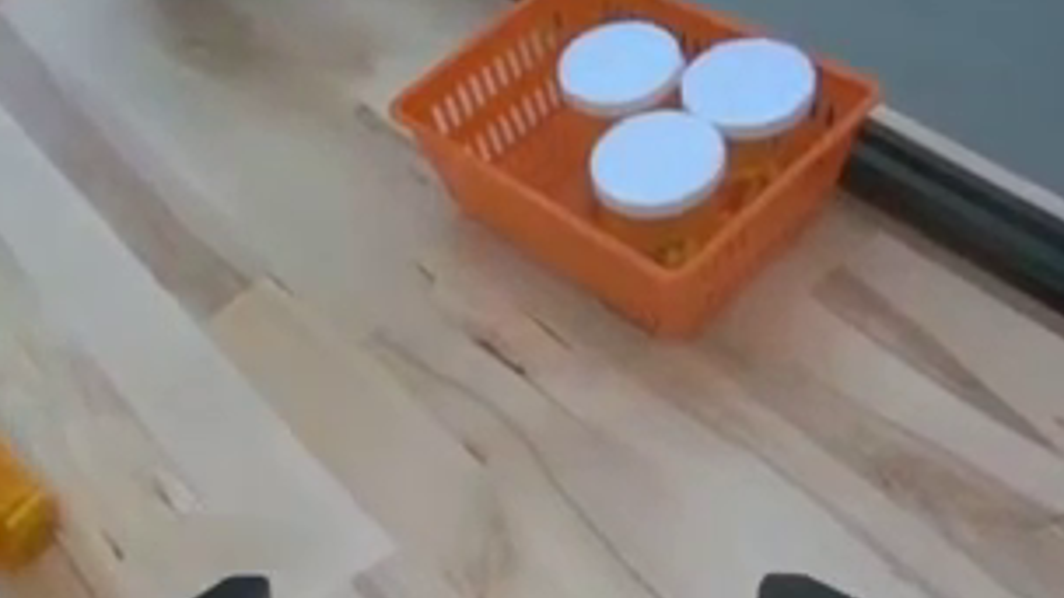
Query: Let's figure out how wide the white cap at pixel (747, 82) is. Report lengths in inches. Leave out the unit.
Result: 1.7
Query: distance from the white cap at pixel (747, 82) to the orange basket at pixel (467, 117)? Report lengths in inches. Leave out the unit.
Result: 4.8
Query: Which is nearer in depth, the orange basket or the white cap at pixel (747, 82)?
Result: white cap
